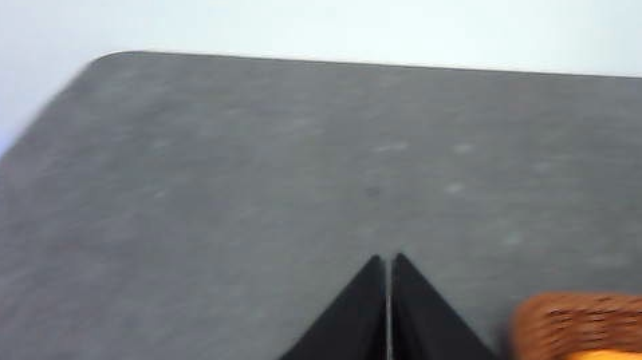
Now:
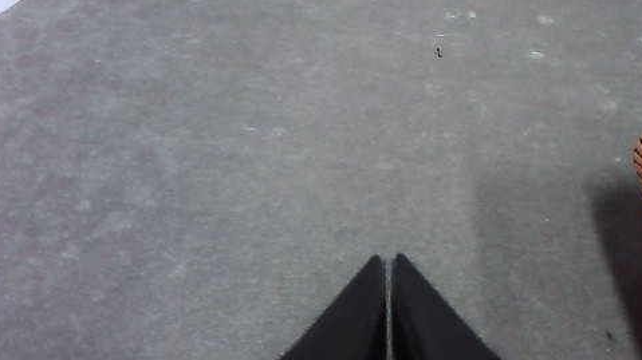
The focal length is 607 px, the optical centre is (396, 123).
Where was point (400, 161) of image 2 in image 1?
hidden
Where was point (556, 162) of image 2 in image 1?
[466, 304]
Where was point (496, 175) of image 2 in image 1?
hidden
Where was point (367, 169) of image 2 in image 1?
hidden
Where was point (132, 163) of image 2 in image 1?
[113, 336]
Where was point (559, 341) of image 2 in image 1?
out of view
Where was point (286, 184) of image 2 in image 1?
[244, 346]
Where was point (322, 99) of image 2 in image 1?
[272, 252]
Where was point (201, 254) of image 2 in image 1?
out of view
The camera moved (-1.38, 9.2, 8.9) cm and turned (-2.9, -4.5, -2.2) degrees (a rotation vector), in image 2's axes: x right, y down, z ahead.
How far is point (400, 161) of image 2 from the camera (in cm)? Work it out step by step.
Same point in image 1: hidden, so can't triangulate
Depth by eye ≈ 36.0 cm
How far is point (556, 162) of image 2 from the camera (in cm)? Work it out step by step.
Same point in image 1: (466, 304)
Lens distortion: small
Corrected for the turn = (466, 304) rotated by (2.9, 4.5, 2.2) degrees = (507, 276)
Shift in y = 276 − 162 = 114 px
Pixels from centre = 276 − 123 = 153 px
Depth = (focal length × move down − pixels from centre × move ahead) ÷ shift = (607 × 9.2 − 153 × 8.9) ÷ 114 = (5584.4 − 1361.7) ÷ 114 = 4222.7 ÷ 114 = 37.0 cm
